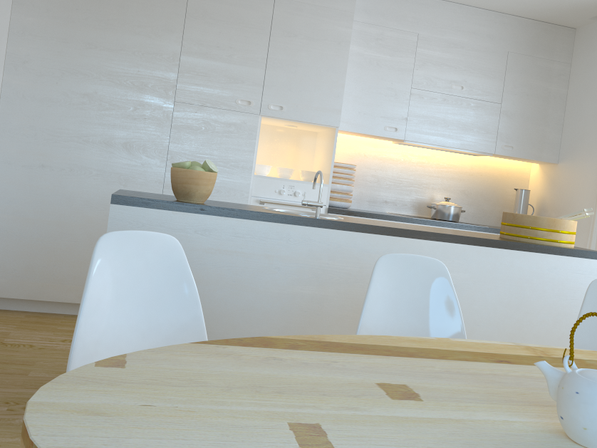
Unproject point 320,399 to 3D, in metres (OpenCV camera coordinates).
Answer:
(0.04, 0.30, 1.09)

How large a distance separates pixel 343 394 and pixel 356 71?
399 centimetres

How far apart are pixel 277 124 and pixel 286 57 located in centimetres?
61

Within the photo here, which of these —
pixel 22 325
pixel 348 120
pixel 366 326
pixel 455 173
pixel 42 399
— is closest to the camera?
pixel 42 399

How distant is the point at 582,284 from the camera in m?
3.11

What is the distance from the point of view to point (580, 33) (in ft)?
16.8

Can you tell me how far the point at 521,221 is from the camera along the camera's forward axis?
320 centimetres

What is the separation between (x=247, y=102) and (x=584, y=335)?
291 centimetres

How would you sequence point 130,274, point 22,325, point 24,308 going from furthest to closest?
point 24,308 → point 22,325 → point 130,274

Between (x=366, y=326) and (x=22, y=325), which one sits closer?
(x=366, y=326)

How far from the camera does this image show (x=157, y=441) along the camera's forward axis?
2.77ft

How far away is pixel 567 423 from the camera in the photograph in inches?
40.5

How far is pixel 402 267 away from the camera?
2.14m

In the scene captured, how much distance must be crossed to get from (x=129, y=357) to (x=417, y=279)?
3.94 feet

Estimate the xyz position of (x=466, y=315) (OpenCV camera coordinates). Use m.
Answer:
(0.79, 0.43, 2.98)

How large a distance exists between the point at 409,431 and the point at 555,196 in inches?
187

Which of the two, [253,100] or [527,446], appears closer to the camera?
[527,446]

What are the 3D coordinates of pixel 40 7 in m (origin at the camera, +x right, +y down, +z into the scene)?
(-1.69, -1.42, 4.11)

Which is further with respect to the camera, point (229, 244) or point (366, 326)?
point (229, 244)

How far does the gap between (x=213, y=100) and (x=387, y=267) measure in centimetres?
265

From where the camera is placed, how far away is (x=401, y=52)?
4.88 meters

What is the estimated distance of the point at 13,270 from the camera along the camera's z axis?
166 inches

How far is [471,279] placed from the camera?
297 cm
